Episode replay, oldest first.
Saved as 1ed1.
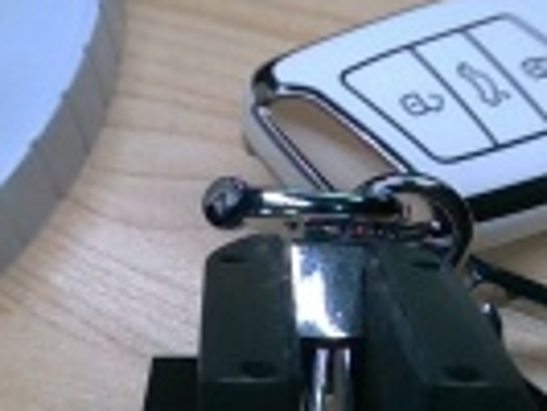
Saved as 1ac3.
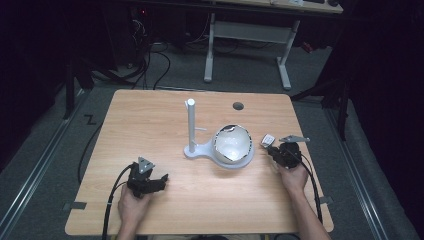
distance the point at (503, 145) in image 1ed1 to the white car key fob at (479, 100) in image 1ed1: 0.009 m
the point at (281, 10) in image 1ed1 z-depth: 0.171 m
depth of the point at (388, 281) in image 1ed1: 0.094 m
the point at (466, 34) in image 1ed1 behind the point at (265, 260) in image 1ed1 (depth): 0.045 m
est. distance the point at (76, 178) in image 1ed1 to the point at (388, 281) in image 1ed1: 0.073 m
